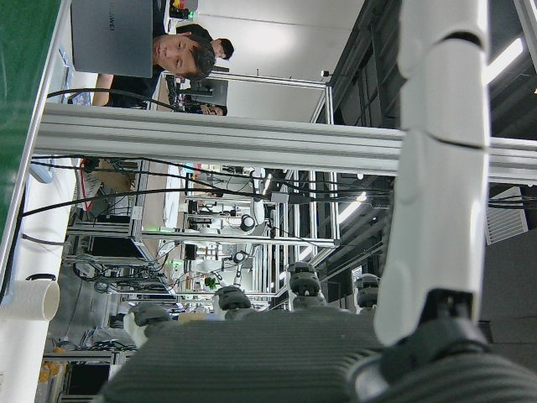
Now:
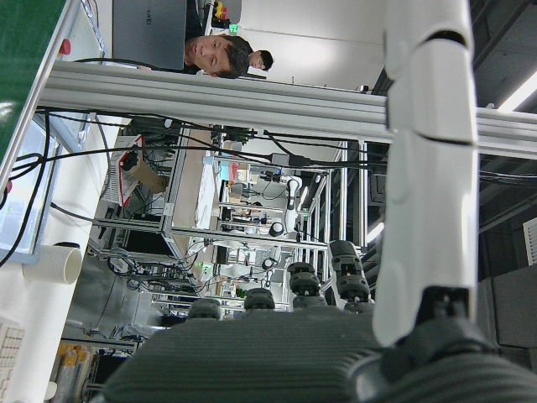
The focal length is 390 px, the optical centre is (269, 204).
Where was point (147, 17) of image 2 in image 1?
[109, 22]
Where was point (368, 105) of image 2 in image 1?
[368, 138]
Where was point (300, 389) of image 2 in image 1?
on the gripper
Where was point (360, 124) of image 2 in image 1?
[360, 159]
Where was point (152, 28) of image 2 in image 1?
[115, 34]
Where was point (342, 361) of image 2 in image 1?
on the gripper
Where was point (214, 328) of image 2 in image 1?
on the gripper
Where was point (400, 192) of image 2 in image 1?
on the gripper
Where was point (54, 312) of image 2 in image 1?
[32, 346]
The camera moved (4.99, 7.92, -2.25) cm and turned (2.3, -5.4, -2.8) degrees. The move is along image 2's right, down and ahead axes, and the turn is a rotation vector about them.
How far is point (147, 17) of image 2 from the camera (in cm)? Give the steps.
Match in image 1: (109, 22)
Lens distortion: small
Corrected for the turn = (109, 22) rotated by (-2.3, 5.4, 2.8) degrees = (161, 40)
Parallax in y = 40 − 17 = 23 px
Pixels from centre = 40 − 204 = -164 px
Depth = (focal length × move down − pixels from centre × move ahead) ÷ parallax = (390 × 7.92 − (-164) × (-2.25)) ÷ 23 = (3088.8 − 369) ÷ 23 = 2719.8 ÷ 23 = 118.3 cm
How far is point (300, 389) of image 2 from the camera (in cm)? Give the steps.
Match in image 1: it moves with the camera, so can't triangulate
Estimated depth ≈ 8.4 cm
